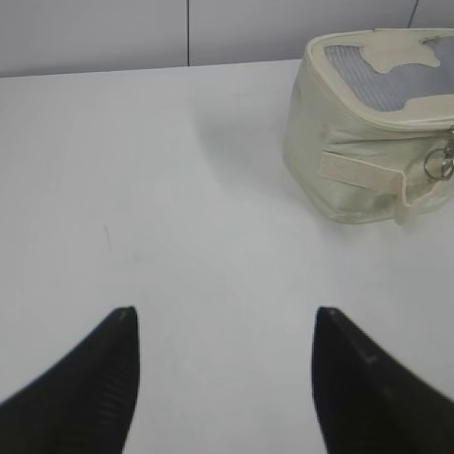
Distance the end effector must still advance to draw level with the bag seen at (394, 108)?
~33.2 cm
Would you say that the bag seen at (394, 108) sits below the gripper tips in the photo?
no
